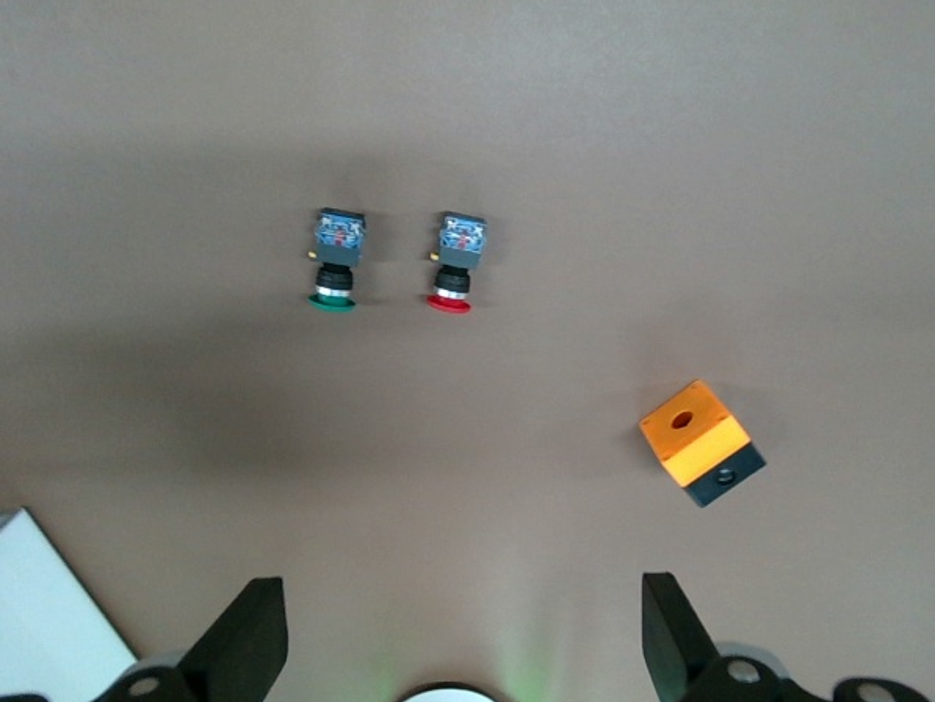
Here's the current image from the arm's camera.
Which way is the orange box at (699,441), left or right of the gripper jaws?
Horizontally, the orange box at (699,441) is offset from the gripper to the right.

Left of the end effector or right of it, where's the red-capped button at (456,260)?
Relative to the end effector, the red-capped button at (456,260) falls on the left.

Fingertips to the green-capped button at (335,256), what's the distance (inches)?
The gap between the jaw tips and the green-capped button at (335,256) is about 14.4in.

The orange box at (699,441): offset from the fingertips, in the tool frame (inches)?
Measured from the fingertips in the gripper frame, the orange box at (699,441) lies 7.0in to the right, 1.8in down and 13.6in forward.

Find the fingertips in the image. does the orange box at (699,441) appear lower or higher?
The orange box at (699,441) is higher in the image.

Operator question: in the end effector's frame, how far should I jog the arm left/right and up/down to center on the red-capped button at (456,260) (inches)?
To line the gripper up with the red-capped button at (456,260) in its own frame, it should move 1.0in to the left and 4.1in up.

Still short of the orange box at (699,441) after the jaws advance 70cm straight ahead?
No

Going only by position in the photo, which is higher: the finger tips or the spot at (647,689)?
The finger tips are higher in the photo.

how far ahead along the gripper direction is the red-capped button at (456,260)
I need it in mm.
The remaining forward travel before the fingers are even with the red-capped button at (456,260) is 337mm.

